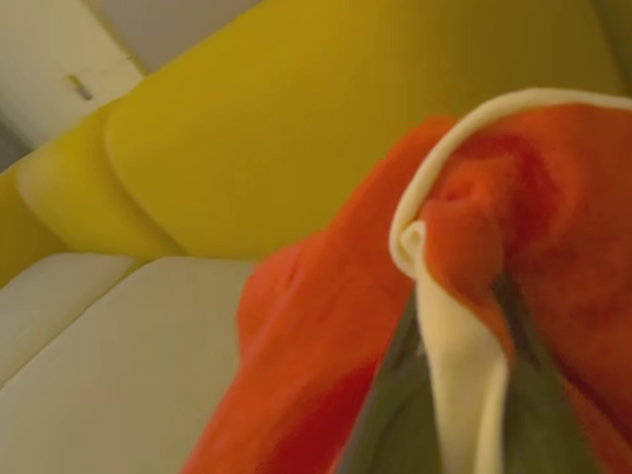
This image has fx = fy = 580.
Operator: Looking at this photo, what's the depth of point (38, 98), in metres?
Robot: 2.84 metres
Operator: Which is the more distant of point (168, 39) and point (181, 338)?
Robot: point (168, 39)
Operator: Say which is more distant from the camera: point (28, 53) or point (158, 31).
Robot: point (28, 53)
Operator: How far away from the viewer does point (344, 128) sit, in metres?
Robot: 0.73 metres
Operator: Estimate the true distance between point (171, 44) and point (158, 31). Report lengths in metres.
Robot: 0.05 metres
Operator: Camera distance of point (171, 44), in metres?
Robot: 1.66 metres
